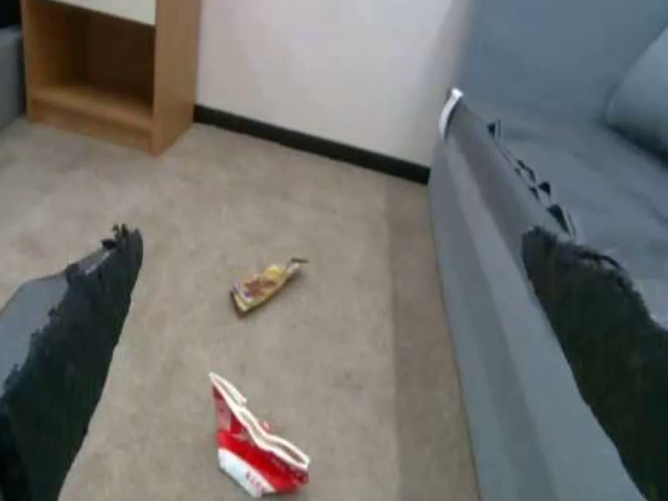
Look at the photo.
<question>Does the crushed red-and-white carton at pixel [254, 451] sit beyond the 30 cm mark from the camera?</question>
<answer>yep</answer>
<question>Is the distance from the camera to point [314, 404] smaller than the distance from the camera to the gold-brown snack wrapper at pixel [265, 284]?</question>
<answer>yep</answer>
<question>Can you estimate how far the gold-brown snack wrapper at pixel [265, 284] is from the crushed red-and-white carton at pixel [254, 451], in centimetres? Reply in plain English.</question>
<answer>distance from the crushed red-and-white carton at pixel [254, 451] to the gold-brown snack wrapper at pixel [265, 284] is roughly 34.8 cm</answer>
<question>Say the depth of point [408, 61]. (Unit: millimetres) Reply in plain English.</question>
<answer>Point [408, 61] has a depth from the camera of 1504 mm.</answer>
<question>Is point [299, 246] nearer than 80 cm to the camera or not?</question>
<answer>nope</answer>
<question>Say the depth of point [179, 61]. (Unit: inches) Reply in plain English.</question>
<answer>The distance from the camera to point [179, 61] is 54.7 in.</answer>
